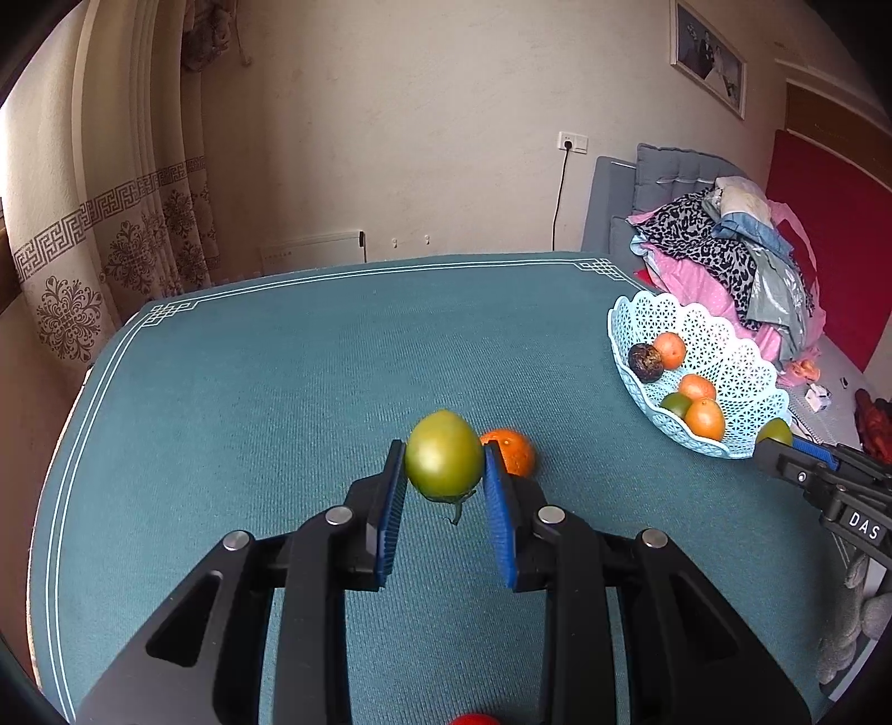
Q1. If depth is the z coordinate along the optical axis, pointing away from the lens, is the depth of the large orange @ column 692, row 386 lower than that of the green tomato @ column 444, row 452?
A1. no

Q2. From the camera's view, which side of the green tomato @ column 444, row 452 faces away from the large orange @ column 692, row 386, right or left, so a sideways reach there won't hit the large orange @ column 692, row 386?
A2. left

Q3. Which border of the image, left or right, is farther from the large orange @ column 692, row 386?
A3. left

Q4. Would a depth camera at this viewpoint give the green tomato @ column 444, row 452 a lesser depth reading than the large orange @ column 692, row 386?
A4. yes

